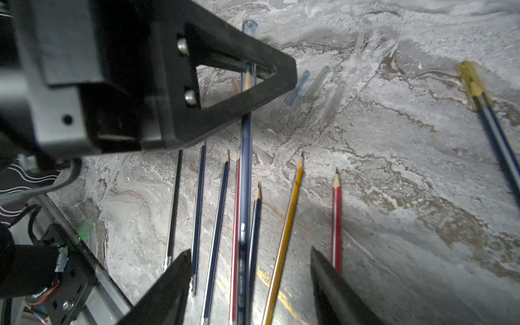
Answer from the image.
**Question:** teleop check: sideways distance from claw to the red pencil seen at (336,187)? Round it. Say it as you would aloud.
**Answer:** Eight centimetres to the right

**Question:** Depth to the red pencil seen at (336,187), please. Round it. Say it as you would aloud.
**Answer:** Seventeen centimetres

